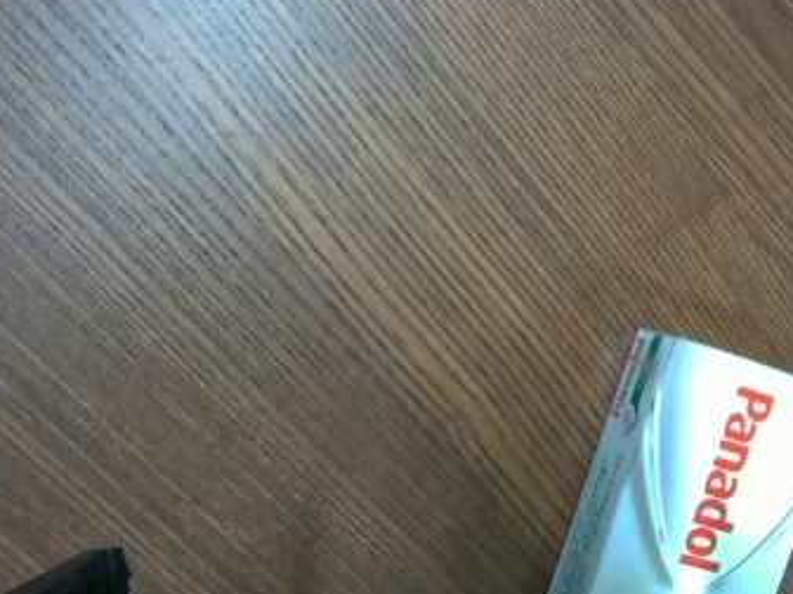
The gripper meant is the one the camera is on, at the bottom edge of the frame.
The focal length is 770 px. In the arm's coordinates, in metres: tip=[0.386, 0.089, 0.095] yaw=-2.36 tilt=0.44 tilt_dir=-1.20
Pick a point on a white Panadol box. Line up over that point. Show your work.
White Panadol box: pixel (721, 427)
Going straight down, the gripper lands at: (426, 424)
Gap right in the image ~ 0.071 m
Gap up in the image ~ 0.002 m
Image right, in the arm's axes = (cos(yaw), sin(yaw)) = (cos(-2.36), sin(-2.36)) = (-0.710, -0.704)
Image up, in the arm's axes = (-sin(yaw), cos(yaw)) = (0.704, -0.710)
Move = gap right * image right + gap up * image up = 0.071 * (-0.710, -0.704) + 0.002 * (0.704, -0.710) = (-0.049, -0.051) m
New position = tip + move = (0.386, 0.089) + (-0.049, -0.051) = (0.337, 0.038) m
Distance to move = sqrt((-0.049)**2 + (-0.051)**2) = 0.071 m
Lined up already (within 0.02 m)? 0.071 >= 0.02, so no
